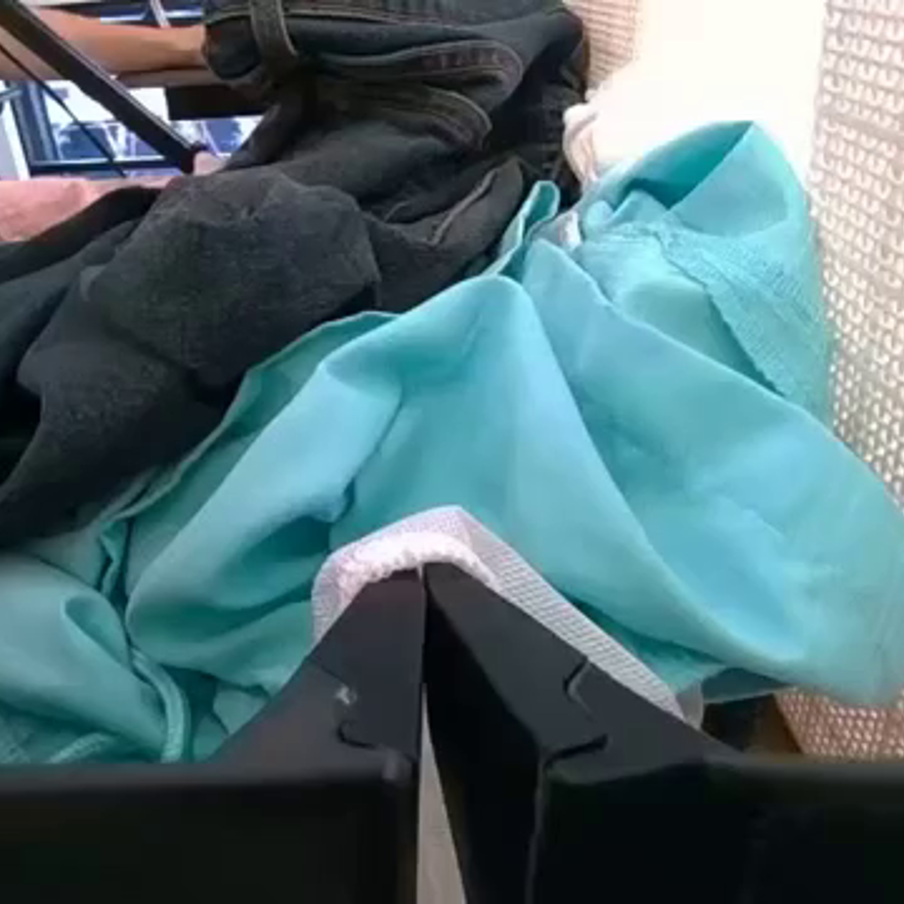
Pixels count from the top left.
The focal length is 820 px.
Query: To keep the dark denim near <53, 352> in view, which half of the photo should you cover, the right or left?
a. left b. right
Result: b
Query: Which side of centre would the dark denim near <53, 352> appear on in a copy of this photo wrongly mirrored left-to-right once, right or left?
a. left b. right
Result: b
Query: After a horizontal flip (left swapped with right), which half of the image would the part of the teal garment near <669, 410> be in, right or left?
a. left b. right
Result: a
